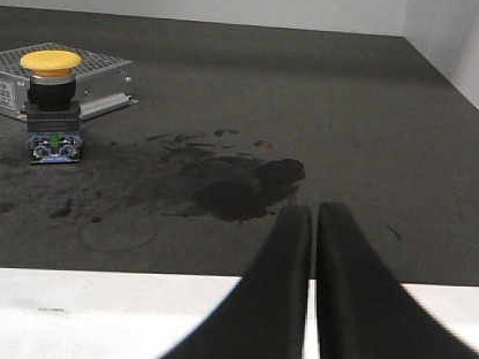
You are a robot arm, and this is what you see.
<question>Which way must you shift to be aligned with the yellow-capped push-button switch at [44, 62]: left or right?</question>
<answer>From what I can see, left.</answer>
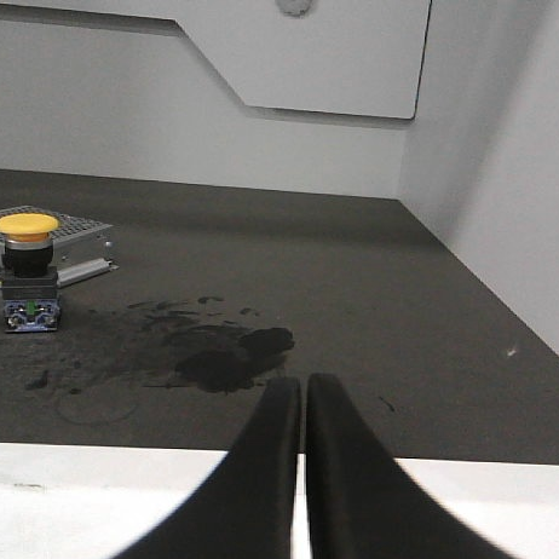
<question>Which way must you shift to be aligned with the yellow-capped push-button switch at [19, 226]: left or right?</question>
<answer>From what I can see, left.</answer>
